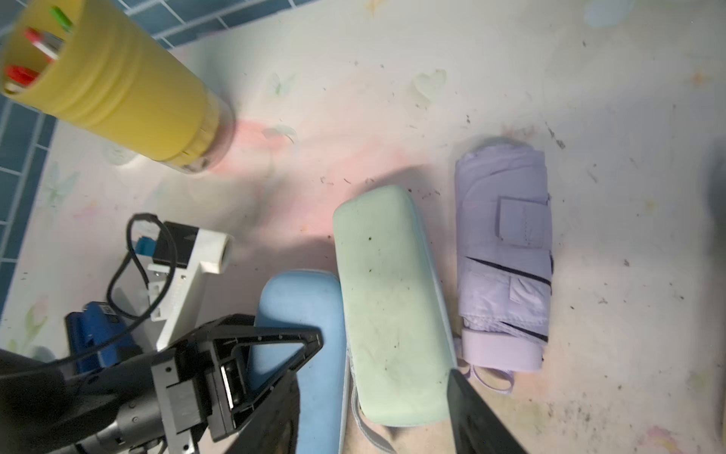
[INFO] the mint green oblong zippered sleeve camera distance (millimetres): 197
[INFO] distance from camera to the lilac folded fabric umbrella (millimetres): 187
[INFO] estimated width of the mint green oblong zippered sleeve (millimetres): 78
